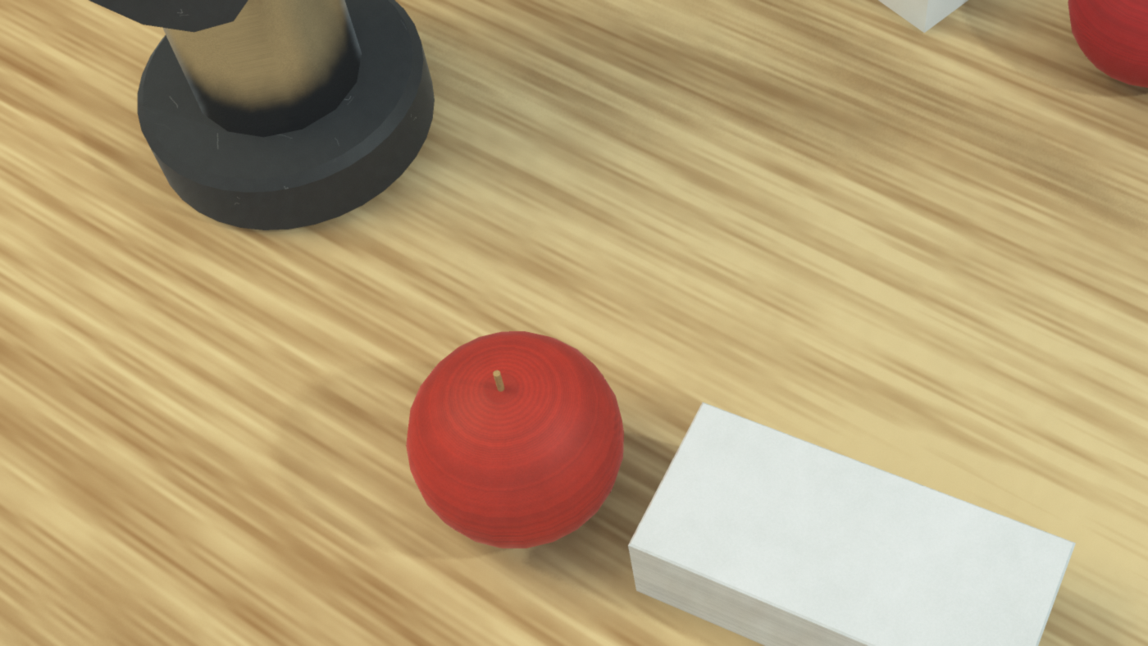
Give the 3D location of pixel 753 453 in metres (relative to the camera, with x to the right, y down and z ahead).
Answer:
(0.063, 0.046, 0.550)

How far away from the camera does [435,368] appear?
562 mm

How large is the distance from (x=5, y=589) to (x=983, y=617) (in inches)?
14.35

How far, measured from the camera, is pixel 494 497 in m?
0.534

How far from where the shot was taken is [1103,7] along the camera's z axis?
63.5 centimetres

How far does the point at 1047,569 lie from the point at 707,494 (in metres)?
0.116

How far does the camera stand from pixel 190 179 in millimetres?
661

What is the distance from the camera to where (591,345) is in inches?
24.84

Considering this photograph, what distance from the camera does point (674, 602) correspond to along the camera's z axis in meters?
0.562

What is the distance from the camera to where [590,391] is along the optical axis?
548 mm

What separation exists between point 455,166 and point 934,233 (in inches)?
8.24

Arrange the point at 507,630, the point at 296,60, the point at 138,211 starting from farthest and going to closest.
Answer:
the point at 138,211
the point at 296,60
the point at 507,630

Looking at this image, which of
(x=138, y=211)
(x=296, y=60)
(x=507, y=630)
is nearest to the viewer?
(x=507, y=630)

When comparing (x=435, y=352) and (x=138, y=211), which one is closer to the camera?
(x=435, y=352)

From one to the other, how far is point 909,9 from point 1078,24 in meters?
0.079

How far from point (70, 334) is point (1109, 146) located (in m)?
0.448

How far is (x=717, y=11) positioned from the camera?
2.373 feet

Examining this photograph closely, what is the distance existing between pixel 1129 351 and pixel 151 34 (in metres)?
0.472

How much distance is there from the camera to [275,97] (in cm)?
64.5

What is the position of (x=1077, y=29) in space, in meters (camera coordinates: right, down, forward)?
(0.212, -0.124, 0.653)

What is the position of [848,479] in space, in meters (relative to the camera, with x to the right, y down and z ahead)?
(0.095, 0.054, 0.541)

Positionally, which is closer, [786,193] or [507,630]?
[507,630]

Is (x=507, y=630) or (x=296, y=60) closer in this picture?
(x=507, y=630)
